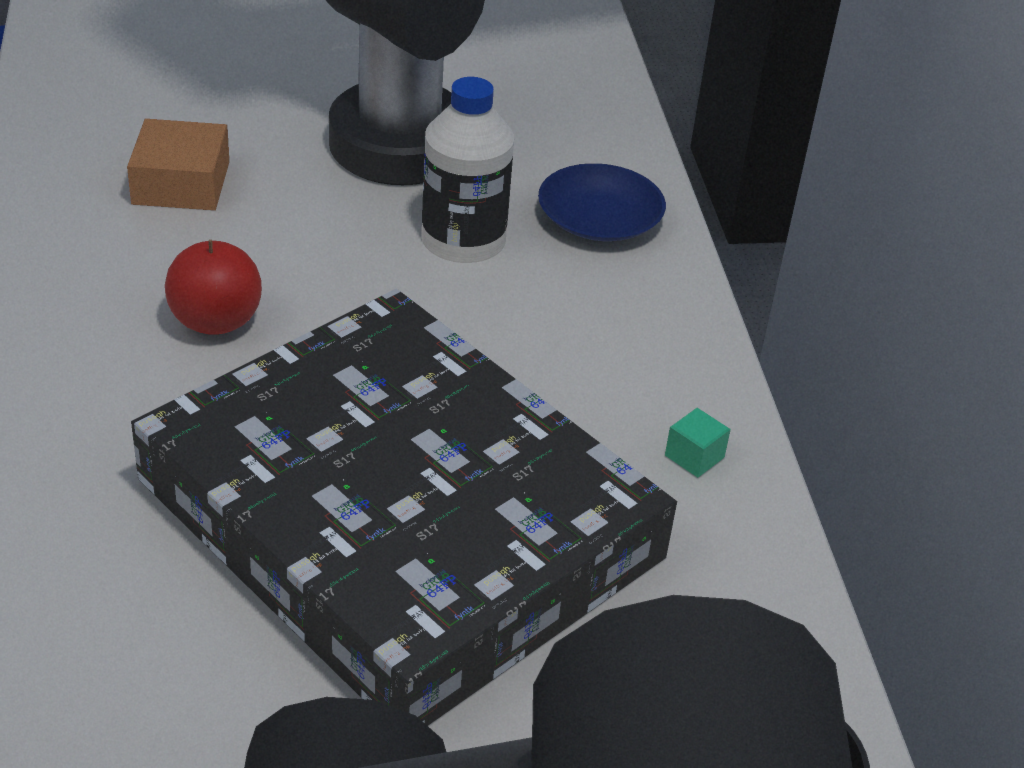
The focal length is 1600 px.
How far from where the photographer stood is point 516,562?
2.983 ft

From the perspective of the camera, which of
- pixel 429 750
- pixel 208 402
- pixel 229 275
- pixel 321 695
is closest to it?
pixel 429 750

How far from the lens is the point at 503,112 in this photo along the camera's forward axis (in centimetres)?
136.2

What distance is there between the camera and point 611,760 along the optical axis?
46.3cm

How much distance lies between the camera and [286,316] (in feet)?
3.738

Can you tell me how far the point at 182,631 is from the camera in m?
0.921

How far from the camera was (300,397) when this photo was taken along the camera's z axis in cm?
100.0

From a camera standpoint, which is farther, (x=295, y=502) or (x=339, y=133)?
(x=339, y=133)

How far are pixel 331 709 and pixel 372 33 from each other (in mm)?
617

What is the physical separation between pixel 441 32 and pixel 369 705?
0.604 metres

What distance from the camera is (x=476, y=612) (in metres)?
0.879

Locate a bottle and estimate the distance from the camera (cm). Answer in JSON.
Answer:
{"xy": [467, 176], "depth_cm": 114.9}

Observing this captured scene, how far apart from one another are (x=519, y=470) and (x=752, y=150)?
4.801ft

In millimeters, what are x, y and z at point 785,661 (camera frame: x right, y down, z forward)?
(84, 85, 491)

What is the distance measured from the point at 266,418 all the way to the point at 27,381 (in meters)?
0.195

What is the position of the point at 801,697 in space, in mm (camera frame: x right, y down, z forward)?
(88, 95, 483)

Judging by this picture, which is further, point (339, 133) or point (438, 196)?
point (339, 133)

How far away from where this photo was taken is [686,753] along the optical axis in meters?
0.455
